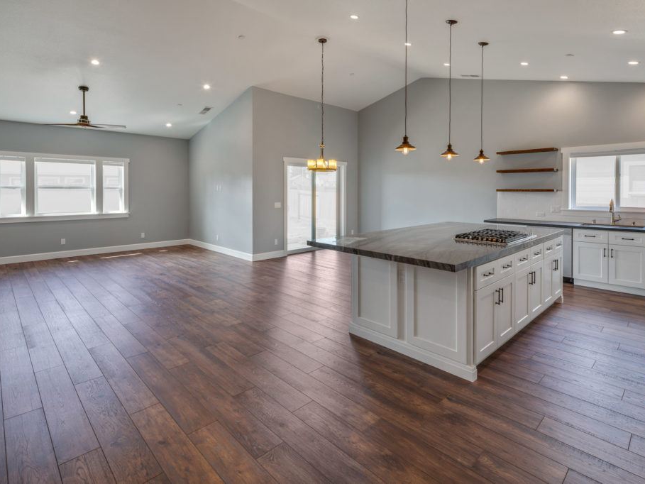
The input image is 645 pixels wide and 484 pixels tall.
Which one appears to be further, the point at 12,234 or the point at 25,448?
the point at 12,234

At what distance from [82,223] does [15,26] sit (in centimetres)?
484

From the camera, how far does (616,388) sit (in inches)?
97.7

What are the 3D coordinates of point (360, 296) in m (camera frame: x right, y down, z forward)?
(0.36, 0.51, 3.38)

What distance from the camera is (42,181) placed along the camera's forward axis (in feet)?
25.2

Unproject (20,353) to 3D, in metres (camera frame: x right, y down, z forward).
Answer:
(-2.64, 0.97, 3.18)

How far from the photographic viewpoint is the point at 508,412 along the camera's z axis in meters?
2.24

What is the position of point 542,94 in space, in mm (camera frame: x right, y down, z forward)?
(3638, -2434, 5951)

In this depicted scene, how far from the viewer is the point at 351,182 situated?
913cm

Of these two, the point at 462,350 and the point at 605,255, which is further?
the point at 605,255

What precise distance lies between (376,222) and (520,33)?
5.30m

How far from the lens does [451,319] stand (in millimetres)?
2696

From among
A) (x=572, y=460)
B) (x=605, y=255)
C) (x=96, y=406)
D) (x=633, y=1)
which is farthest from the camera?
(x=605, y=255)

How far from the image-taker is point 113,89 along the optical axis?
610 centimetres

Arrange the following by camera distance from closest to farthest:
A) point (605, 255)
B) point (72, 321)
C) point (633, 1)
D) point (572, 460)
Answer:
point (572, 460), point (633, 1), point (72, 321), point (605, 255)

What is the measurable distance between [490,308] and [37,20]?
18.7 feet

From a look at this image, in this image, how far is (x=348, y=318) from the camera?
397 cm

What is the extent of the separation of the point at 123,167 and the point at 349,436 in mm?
8690

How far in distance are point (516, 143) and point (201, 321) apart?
5.88 m

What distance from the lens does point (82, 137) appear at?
317 inches

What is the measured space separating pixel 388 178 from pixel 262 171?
2.99 metres

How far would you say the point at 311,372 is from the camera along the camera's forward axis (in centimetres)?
278

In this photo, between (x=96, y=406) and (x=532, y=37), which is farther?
(x=532, y=37)
